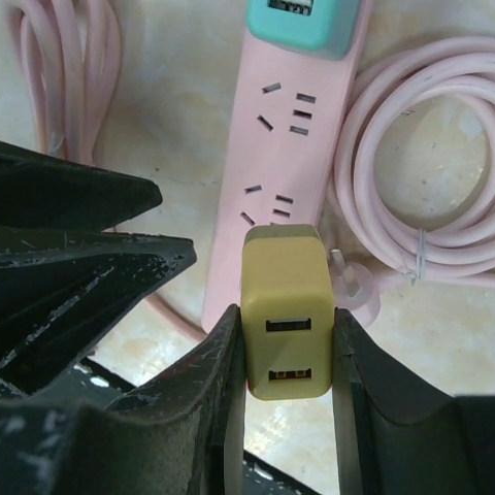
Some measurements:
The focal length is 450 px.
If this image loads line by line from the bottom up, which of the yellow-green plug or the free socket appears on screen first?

The yellow-green plug

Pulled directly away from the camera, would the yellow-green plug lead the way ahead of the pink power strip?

No

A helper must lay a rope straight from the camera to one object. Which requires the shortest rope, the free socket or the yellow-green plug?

The yellow-green plug

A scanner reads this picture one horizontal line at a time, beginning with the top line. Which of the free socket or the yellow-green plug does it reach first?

The free socket

